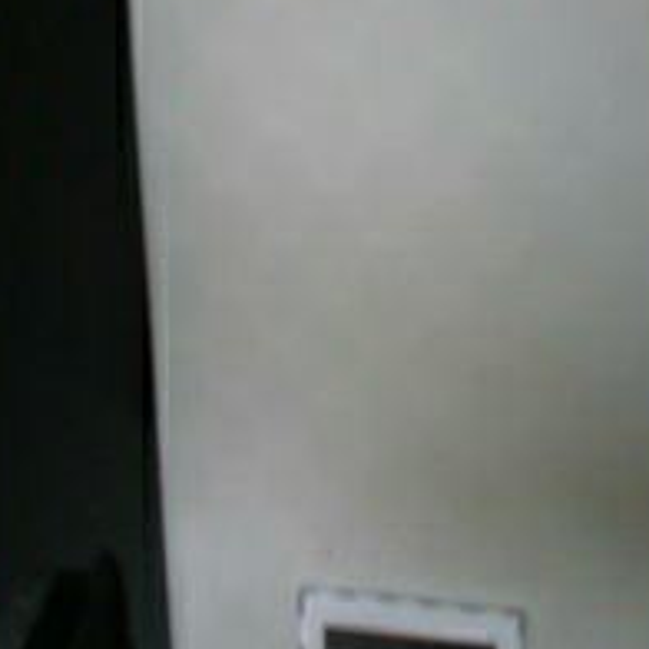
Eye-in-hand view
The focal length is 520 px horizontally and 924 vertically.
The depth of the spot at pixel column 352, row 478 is 6.1cm.
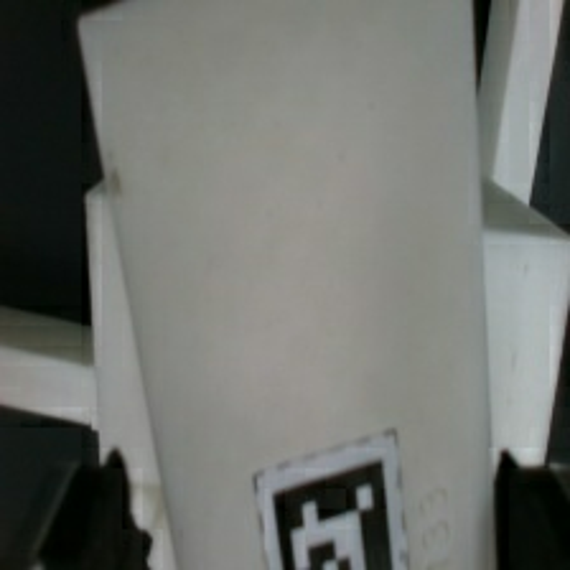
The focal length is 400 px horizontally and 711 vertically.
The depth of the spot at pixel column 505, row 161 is 20.5cm.
